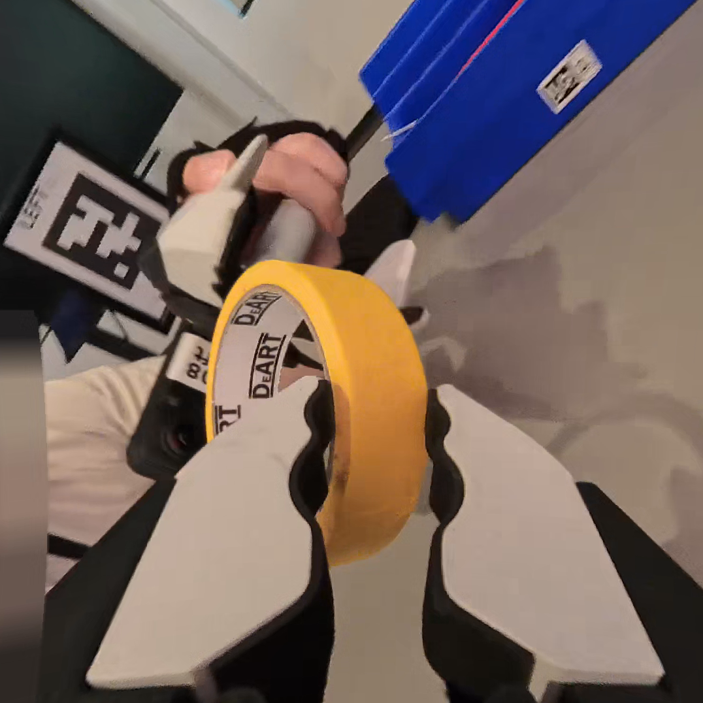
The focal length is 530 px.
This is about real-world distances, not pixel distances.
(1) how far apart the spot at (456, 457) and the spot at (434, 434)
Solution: I get 0.023 metres.
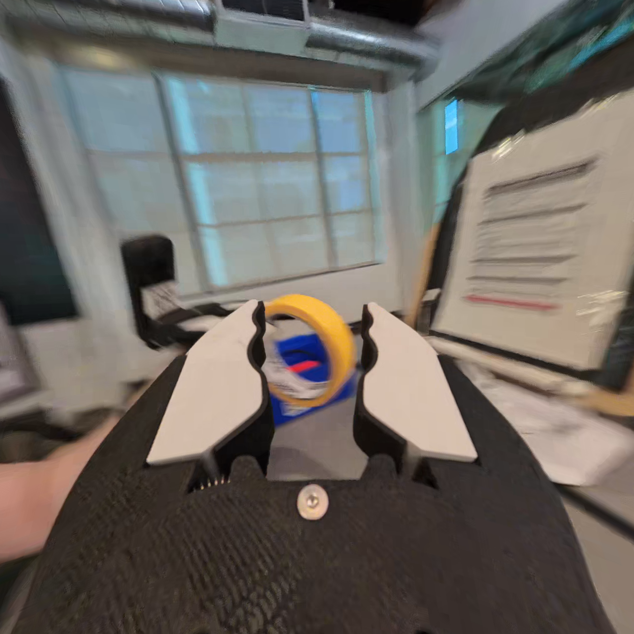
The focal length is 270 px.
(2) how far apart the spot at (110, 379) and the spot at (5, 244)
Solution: I get 1.607 metres.
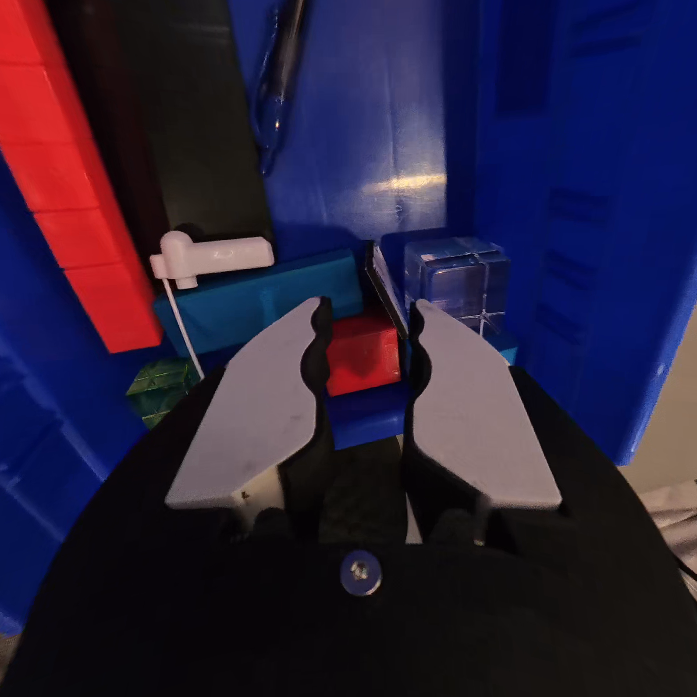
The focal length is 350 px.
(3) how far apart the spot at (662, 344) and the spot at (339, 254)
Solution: I get 0.123 metres.
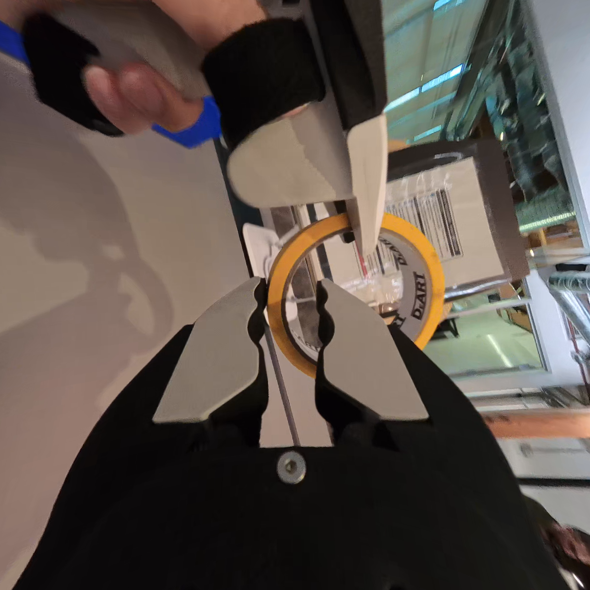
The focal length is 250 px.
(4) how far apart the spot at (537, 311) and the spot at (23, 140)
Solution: I get 4.458 metres.
